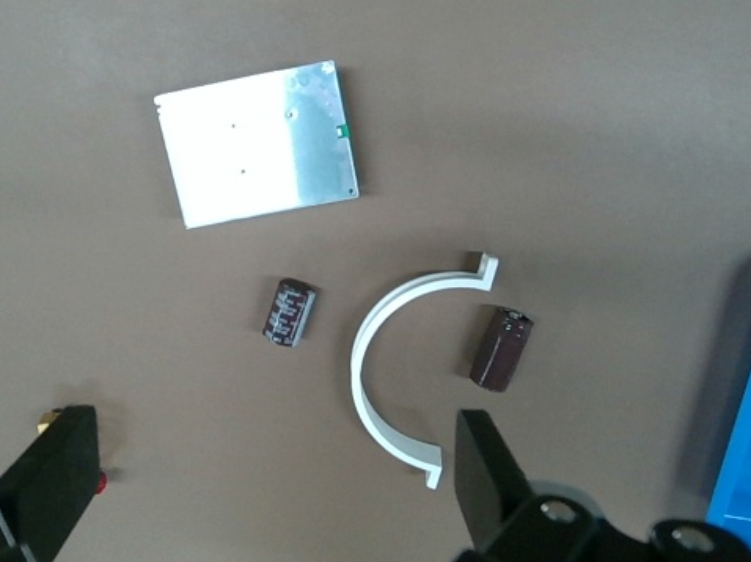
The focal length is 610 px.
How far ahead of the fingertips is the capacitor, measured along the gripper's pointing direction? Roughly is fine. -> Approx. 30 cm.
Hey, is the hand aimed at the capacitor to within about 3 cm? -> No.
